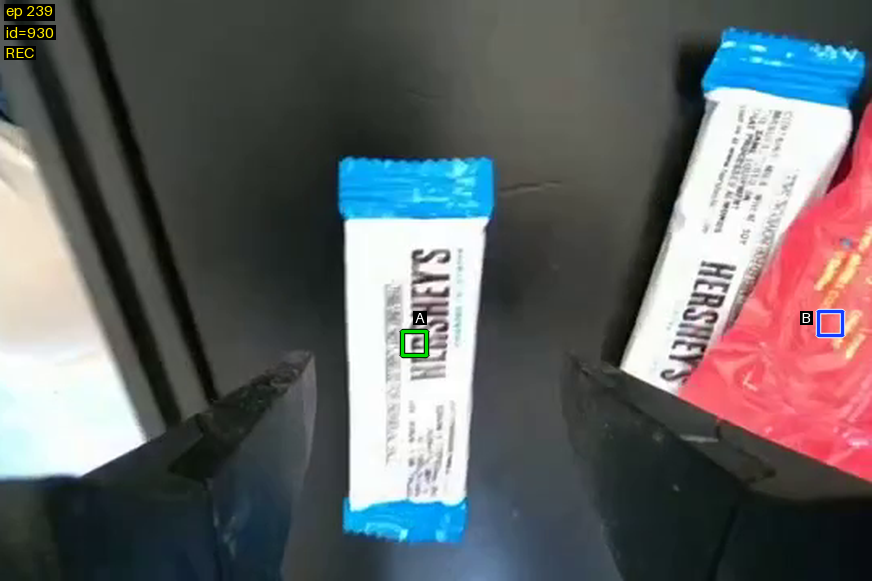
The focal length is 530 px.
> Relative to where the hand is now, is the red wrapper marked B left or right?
Right
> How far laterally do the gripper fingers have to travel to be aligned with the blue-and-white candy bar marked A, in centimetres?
Left by 0.6cm
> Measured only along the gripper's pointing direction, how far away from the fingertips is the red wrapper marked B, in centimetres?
1.1cm
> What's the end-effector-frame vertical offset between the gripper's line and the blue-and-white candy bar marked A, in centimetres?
Up by 0.5cm
